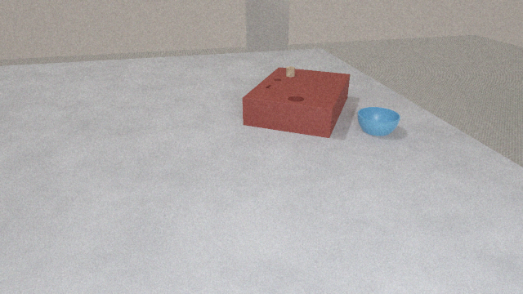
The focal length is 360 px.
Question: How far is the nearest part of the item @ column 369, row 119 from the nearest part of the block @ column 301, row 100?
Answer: 3cm

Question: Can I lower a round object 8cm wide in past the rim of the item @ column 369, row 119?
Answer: no

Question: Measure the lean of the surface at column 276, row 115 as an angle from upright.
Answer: 0 deg

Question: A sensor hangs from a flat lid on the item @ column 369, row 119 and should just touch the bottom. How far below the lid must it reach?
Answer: 2cm

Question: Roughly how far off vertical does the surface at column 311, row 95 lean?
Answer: 90 deg

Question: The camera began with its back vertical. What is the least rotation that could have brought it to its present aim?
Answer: 28 deg

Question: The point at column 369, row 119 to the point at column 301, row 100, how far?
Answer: 11cm

